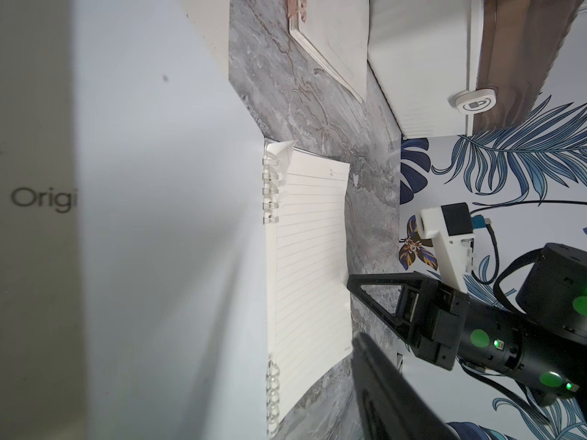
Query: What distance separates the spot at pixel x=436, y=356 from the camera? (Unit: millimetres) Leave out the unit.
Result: 251
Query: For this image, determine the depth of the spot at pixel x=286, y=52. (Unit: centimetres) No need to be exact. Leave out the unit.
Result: 20
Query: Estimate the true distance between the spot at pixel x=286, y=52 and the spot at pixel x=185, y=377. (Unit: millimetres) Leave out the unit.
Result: 222
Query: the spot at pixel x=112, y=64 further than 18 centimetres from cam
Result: No.
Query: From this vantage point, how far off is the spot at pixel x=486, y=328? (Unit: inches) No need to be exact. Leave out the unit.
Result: 10
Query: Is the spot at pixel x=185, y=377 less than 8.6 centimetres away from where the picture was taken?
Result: No.
